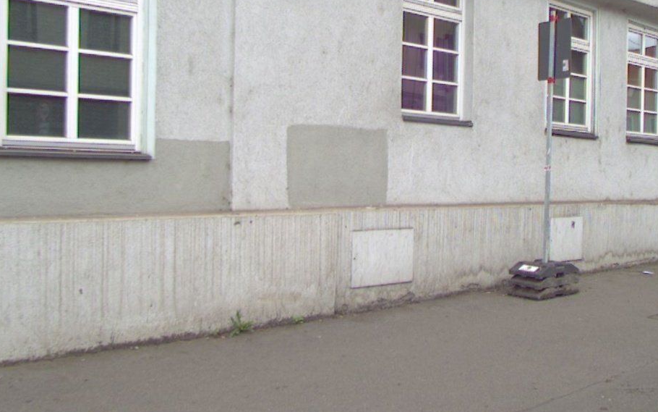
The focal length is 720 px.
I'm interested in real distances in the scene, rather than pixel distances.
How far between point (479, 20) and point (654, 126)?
4.38 m

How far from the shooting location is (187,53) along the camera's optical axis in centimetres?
579

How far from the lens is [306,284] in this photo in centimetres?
637

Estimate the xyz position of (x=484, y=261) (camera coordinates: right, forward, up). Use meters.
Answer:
(1.74, 7.99, -0.59)

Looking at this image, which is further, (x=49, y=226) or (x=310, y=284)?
(x=310, y=284)

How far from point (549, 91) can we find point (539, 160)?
32.1 inches

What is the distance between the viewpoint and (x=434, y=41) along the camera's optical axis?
25.5 feet

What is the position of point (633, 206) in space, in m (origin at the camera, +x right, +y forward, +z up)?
(4.26, 9.97, 0.00)

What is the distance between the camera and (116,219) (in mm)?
5296

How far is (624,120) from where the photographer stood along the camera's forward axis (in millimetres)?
9958

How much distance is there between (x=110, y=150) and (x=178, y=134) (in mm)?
549

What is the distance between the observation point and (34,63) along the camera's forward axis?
203 inches

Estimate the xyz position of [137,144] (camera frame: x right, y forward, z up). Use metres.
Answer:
(-1.50, 5.65, 0.47)

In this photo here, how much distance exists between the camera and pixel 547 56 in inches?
311

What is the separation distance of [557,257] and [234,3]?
4451mm

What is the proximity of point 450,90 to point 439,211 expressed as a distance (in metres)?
1.52

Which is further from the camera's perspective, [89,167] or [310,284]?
[310,284]

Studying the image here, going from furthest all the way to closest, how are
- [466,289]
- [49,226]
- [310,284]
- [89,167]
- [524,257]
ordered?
[524,257]
[466,289]
[310,284]
[89,167]
[49,226]

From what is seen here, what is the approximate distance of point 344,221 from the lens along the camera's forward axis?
6.67m

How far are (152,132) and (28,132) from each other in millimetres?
902

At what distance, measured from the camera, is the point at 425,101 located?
7723 mm

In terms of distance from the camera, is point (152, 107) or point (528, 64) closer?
point (152, 107)

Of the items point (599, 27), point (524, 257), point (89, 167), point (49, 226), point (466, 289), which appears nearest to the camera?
point (49, 226)
